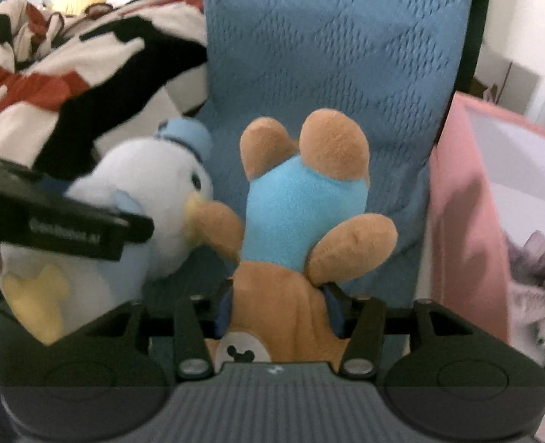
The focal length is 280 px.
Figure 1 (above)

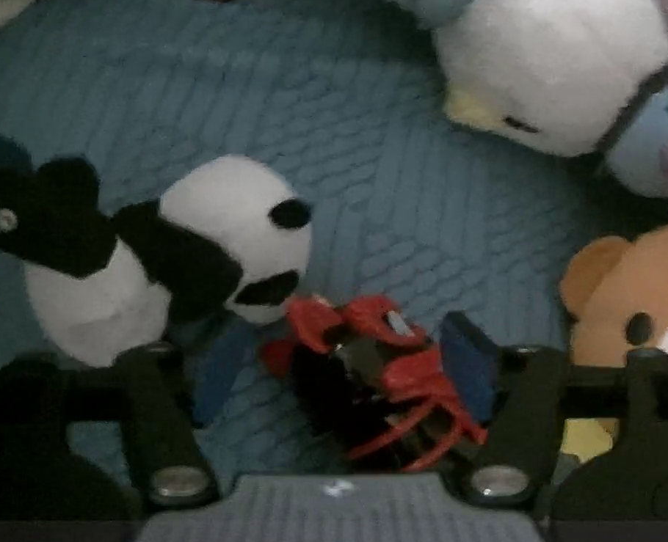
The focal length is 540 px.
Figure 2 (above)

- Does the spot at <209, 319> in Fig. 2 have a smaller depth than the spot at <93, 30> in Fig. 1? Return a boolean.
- true
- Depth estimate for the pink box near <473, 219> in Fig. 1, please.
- ~7.1 inches
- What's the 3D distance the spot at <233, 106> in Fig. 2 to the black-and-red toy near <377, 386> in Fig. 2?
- ~6.0 inches
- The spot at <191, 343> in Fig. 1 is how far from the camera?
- ~2.6 inches
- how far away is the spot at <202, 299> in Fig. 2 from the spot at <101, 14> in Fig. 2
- ~6.8 inches
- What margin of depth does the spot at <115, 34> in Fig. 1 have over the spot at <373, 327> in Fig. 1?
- ~9.9 inches
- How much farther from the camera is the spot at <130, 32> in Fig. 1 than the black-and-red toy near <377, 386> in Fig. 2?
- 6.0 inches
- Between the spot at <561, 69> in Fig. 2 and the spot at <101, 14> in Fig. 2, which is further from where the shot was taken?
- the spot at <101, 14> in Fig. 2
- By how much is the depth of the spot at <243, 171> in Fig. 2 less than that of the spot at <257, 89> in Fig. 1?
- 8.4 inches
